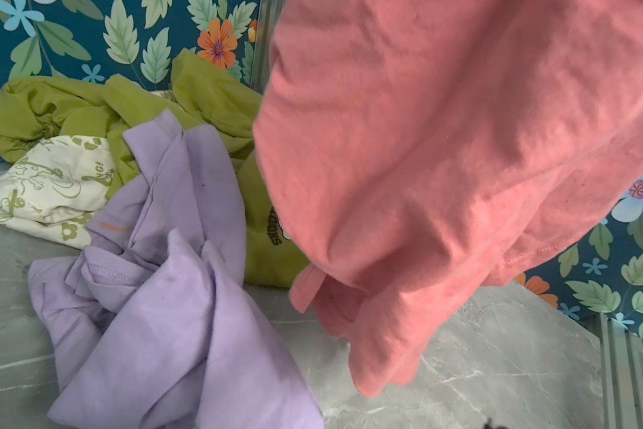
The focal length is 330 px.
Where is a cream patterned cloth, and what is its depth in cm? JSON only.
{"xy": [45, 187], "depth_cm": 29.5}
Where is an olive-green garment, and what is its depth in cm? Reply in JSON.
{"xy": [86, 113], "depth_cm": 36.0}
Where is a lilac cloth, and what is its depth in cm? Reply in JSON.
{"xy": [168, 319], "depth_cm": 21.2}
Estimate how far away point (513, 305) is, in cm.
47.9
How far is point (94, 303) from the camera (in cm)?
26.4
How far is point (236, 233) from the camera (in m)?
0.308
